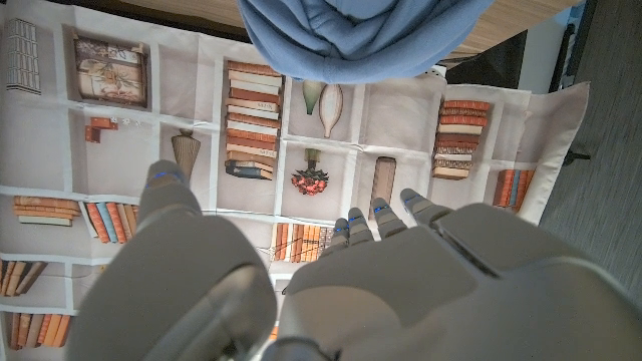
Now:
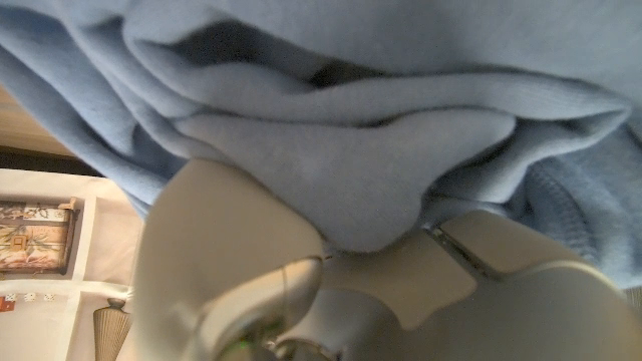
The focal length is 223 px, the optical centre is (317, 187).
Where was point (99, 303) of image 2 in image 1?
[174, 132]
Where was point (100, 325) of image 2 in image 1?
[177, 147]
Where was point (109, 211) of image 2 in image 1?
[170, 57]
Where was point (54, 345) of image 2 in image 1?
[150, 156]
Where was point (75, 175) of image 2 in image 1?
[139, 21]
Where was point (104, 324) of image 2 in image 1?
[180, 147]
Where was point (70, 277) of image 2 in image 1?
[150, 110]
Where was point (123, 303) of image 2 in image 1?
[191, 132]
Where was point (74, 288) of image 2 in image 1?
[155, 119]
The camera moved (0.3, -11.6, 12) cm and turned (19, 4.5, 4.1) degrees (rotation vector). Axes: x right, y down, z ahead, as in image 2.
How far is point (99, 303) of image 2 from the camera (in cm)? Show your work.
Match in image 1: (174, 132)
Lens distortion: small, but non-square pixels can throw off triangulation
Depth ≈ 41.6 cm
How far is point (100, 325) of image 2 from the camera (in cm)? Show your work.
Match in image 1: (177, 147)
Lens distortion: small, but non-square pixels can throw off triangulation
Depth ≈ 40.9 cm
